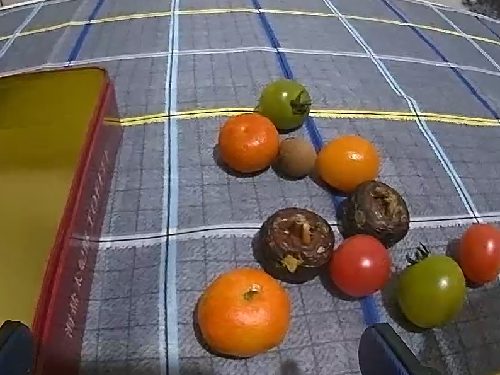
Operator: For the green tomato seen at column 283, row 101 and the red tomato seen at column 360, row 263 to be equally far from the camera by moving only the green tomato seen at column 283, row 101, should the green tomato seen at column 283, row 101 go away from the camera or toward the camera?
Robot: toward the camera
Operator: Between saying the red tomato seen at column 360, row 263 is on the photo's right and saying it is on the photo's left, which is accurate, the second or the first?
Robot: the first
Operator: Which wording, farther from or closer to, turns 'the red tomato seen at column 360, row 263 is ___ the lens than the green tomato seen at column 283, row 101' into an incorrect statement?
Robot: farther from
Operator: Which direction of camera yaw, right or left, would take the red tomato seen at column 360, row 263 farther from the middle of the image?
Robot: left
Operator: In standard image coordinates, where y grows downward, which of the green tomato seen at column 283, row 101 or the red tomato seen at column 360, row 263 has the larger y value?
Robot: the red tomato
